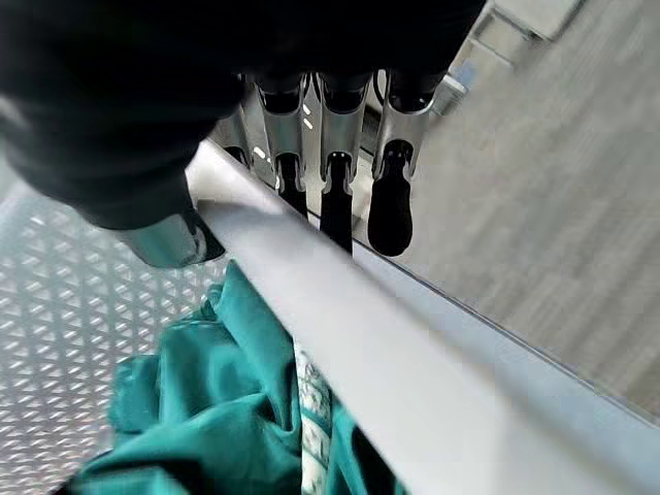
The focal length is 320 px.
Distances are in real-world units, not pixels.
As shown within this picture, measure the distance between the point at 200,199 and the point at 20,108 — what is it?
0.053 metres

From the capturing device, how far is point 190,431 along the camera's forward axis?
4.20 inches

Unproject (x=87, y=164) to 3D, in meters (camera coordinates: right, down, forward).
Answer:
(-0.035, -0.015, 0.050)

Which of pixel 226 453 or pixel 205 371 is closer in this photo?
pixel 226 453

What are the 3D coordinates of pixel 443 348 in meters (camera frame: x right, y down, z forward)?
(0.024, 0.016, 0.061)

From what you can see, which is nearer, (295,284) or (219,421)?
(295,284)

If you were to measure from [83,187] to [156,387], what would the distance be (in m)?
0.133

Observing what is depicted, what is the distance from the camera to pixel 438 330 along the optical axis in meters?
0.067

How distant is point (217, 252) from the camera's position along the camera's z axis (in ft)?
0.321

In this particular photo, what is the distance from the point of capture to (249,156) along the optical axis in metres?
0.121

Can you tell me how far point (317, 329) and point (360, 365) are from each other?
12mm

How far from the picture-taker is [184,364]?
0.142 metres

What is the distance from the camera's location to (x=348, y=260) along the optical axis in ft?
0.249

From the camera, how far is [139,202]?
0.201ft

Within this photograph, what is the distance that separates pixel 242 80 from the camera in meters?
0.061

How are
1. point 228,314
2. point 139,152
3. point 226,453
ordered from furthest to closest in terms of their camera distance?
point 228,314, point 226,453, point 139,152

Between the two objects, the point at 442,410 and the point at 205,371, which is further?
the point at 205,371

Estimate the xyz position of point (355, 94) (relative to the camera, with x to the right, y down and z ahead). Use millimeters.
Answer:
(14, -56, 108)

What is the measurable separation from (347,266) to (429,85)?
7.6cm

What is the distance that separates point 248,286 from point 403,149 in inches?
3.36

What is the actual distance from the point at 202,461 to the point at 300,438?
32mm

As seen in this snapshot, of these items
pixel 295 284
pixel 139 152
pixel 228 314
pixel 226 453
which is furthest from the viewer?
pixel 228 314

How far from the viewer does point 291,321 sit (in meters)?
0.072
